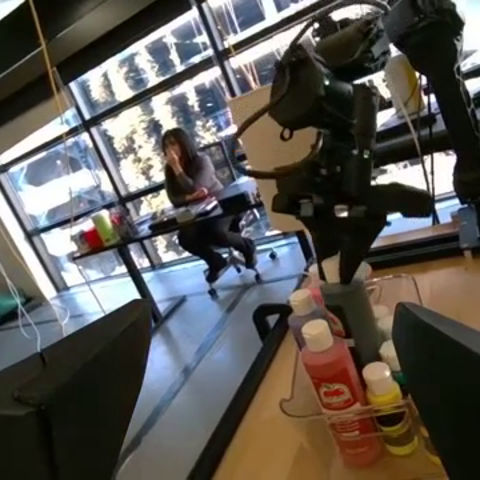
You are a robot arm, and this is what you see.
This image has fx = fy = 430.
Judging by the photo, are the gripper fingertips left of the white cap at pixel x=376, y=371 or right of it?
A. left
B. right

A

The pink bottle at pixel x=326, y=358 left of the hand?
A. Yes
B. No

B

